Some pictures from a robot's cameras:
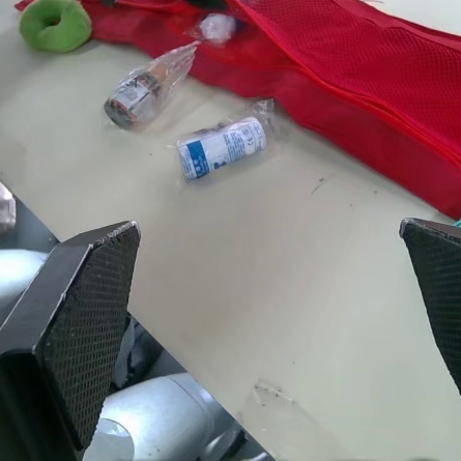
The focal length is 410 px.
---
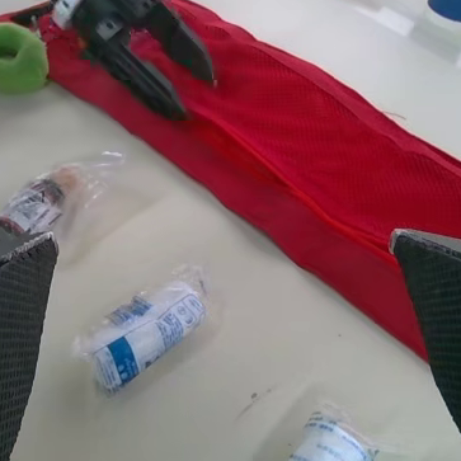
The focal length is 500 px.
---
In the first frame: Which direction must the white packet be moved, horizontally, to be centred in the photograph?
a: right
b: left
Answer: a
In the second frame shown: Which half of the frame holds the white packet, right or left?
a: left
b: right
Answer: a
